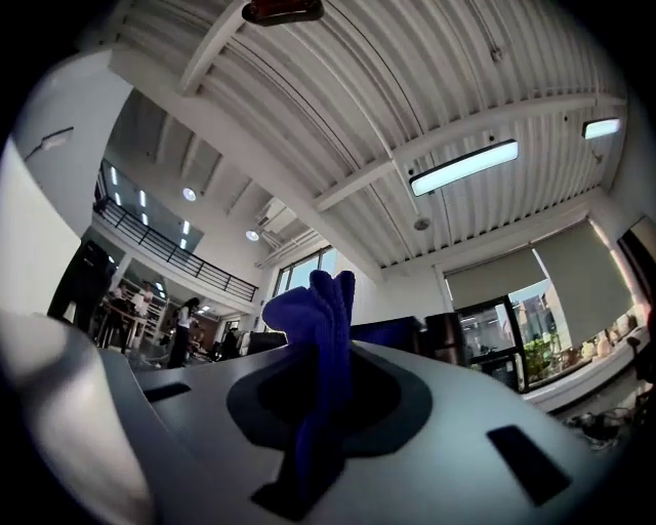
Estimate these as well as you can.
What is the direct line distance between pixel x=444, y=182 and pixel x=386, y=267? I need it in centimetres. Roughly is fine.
About 212 cm, straight-line.
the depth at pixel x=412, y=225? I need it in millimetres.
It's 2165 mm away.
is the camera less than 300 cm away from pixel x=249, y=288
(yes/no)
no
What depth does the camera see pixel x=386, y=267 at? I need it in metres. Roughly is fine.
Around 3.14 m.
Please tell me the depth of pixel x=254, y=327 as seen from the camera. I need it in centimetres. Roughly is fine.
Depth: 584 cm.
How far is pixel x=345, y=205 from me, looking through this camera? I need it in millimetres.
Around 1994 mm.
